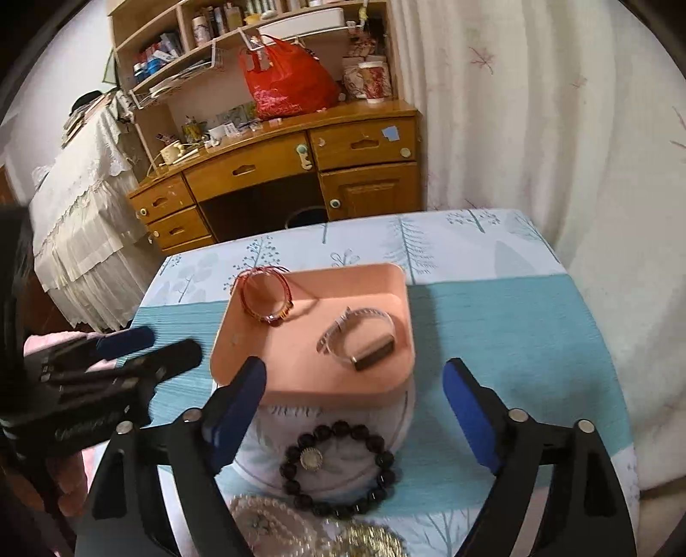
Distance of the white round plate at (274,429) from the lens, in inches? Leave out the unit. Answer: 7.7
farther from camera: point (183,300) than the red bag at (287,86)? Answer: no
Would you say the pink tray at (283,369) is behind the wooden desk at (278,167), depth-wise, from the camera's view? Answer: no
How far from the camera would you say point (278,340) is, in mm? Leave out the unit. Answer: 256
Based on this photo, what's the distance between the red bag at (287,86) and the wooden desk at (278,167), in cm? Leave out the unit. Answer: 32.9
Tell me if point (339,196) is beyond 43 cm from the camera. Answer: yes
